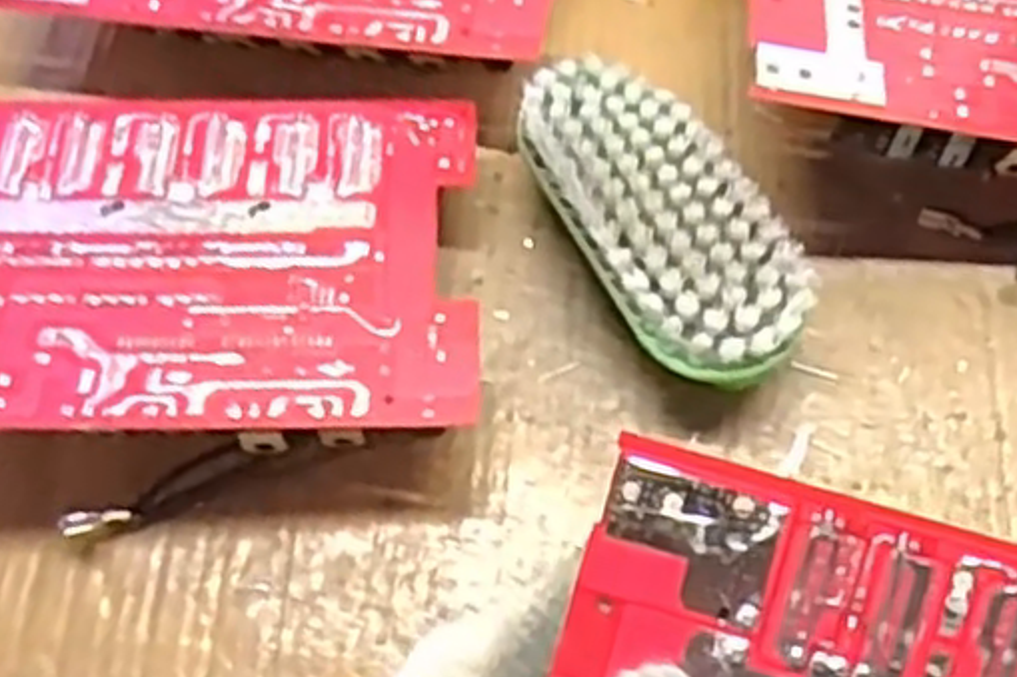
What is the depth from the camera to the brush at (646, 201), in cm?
40.8
